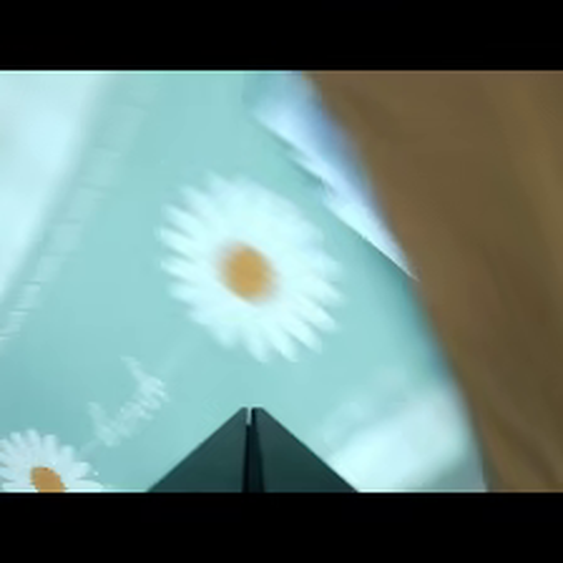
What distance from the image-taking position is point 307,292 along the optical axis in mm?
418

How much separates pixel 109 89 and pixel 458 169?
0.239 meters

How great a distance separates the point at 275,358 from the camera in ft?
1.469

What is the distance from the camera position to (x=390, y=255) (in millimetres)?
380

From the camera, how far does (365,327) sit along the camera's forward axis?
414 millimetres

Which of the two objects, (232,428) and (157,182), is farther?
(157,182)

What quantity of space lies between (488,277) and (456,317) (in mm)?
33

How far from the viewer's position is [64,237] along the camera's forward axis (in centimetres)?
46.2

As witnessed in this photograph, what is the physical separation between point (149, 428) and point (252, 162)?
0.847ft

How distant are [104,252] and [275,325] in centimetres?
14.8

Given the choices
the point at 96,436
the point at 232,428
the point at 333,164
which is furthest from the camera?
the point at 96,436

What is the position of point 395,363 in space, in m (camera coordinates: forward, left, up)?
(0.419, -0.110, -0.037)

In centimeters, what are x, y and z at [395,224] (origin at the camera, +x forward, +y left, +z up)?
(37.1, -9.7, 5.7)

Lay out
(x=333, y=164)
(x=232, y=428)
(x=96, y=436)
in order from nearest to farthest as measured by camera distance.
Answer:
(x=232, y=428), (x=333, y=164), (x=96, y=436)

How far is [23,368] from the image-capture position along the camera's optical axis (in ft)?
1.752

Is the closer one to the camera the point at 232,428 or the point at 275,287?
the point at 232,428

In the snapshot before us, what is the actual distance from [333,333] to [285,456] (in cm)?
27.9

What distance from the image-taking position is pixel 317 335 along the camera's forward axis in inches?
16.90

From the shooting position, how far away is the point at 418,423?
433 mm

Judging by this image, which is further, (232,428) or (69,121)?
(69,121)

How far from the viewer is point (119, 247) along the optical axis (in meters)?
0.451

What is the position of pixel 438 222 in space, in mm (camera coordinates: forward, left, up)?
(362, -122, 57)

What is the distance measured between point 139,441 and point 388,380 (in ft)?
0.771
